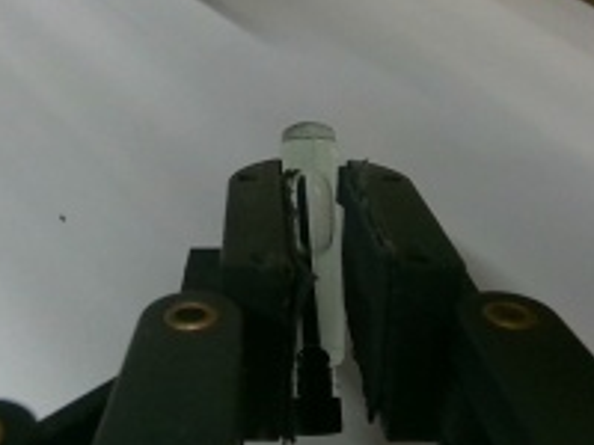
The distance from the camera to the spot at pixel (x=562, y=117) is 6 inches.
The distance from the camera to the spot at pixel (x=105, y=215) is 5 inches.
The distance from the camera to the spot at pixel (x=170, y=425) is 2 inches.
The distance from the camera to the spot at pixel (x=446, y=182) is 6 inches.
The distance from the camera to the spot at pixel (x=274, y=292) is 3 inches.
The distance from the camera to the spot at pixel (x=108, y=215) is 5 inches.
